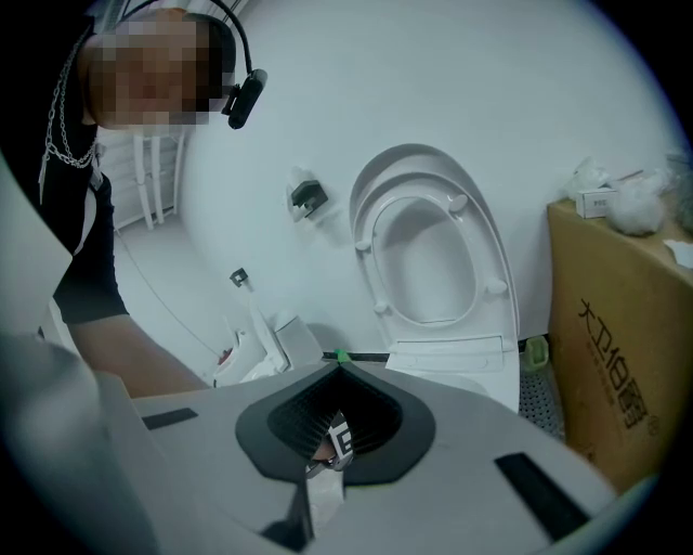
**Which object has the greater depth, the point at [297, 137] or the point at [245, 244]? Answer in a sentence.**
The point at [245, 244] is further away.

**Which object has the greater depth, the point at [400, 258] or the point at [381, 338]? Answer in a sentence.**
The point at [381, 338] is further away.

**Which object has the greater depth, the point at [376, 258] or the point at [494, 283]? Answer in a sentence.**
The point at [376, 258] is further away.

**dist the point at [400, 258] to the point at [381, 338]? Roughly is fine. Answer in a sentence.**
They're about 0.65m apart.

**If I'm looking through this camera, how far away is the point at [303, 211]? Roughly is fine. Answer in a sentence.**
The camera is 0.65m from the point at [303, 211].

